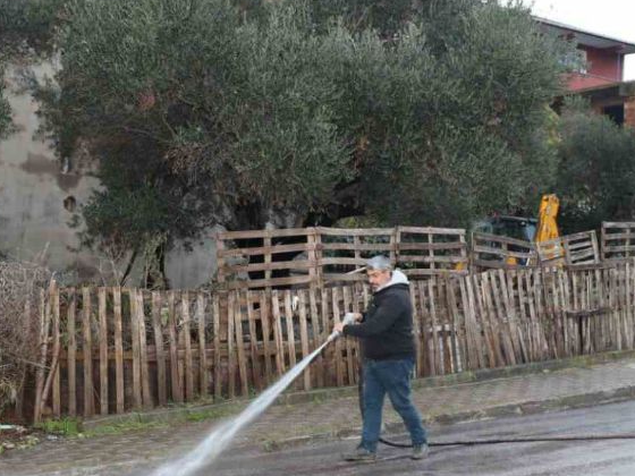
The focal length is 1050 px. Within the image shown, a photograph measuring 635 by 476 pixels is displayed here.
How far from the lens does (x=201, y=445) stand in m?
9.08

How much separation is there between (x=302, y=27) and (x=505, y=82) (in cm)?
301

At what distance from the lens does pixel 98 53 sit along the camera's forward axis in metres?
13.7

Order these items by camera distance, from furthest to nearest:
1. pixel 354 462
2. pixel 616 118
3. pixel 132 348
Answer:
pixel 616 118
pixel 132 348
pixel 354 462

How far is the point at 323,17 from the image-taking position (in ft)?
53.0

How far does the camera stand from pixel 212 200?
16.8m

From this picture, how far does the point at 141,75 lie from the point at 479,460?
7.45 meters

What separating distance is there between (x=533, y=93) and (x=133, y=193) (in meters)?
6.27

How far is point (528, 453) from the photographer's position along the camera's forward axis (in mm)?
8274

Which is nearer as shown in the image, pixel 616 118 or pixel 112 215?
pixel 112 215

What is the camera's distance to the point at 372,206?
16.2m

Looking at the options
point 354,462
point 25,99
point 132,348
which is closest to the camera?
point 354,462

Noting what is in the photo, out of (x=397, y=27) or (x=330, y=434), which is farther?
(x=397, y=27)

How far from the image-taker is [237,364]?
446 inches

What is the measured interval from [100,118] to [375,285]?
797 centimetres

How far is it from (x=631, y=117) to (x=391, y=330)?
27604 millimetres

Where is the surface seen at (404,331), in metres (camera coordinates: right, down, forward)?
(0.69, 0.74, 8.34)

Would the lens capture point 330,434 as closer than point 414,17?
Yes

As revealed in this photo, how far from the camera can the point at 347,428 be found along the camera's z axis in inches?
384

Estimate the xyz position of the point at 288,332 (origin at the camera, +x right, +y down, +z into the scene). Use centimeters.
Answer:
(-32, 104, 1158)

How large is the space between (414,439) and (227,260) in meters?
4.45

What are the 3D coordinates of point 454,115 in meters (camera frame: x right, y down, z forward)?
(1.92, -1.72, 14.79)

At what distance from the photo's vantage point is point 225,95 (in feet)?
44.9
